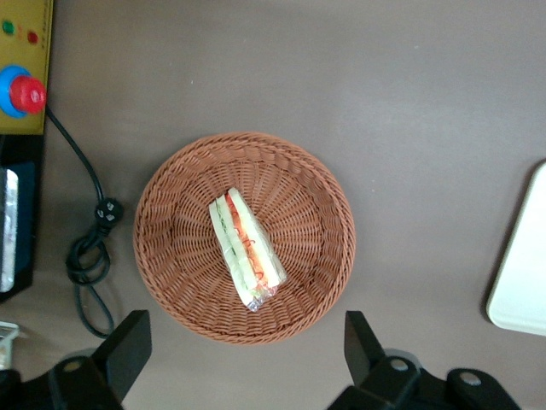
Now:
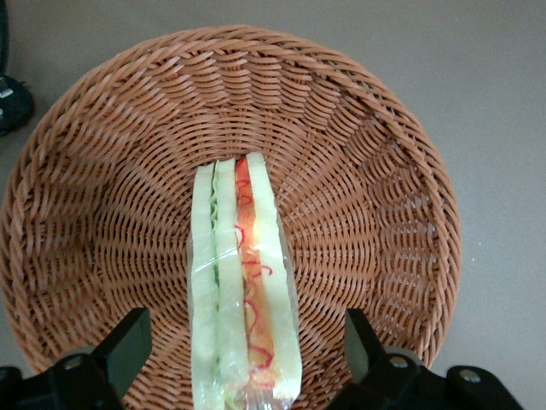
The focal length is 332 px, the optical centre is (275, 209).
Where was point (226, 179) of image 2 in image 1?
[224, 207]
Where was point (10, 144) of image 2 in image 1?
[120, 227]
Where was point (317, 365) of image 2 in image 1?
[309, 276]
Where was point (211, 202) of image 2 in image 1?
[220, 220]
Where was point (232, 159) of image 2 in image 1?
[223, 194]
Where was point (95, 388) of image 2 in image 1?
on the gripper
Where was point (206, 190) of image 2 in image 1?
[216, 215]
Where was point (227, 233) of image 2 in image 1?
[232, 232]
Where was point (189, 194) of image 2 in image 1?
[211, 217]
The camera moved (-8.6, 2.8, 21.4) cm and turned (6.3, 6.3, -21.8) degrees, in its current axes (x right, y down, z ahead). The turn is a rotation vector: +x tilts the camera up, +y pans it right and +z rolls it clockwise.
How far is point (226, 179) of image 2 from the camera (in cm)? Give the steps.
Match in image 1: (224, 207)
Lens distortion: small
Without the rotation = (224, 207) rotated by (-6.3, -6.3, 21.8) degrees = (184, 217)
Shift in x = 184 - 226 = -42 px
Pixels from centre = 184 - 275 = -91 px
Depth = (focal length × move right - pixels from centre × move ahead) / shift = (332 × (-8.6) - (-91) × 21.4) / (-42) = (-2855.2 - (-1947.4)) / (-42) = -907.8 / (-42) = 21.6 cm
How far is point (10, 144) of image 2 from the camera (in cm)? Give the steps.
Match in image 1: (120, 227)
Lens distortion: small
Without the rotation = (120, 227) rotated by (-6.3, -6.3, 21.8) degrees = (71, 195)
Shift in x = 71 - 10 = 61 px
Pixels from centre = 71 - 275 = -204 px
Depth = (focal length × move right - pixels from centre × move ahead) / shift = (332 × (-8.6) - (-204) × 21.4) / 61 = (-2855.2 - (-4365.6)) / 61 = 1510.4 / 61 = 24.8 cm
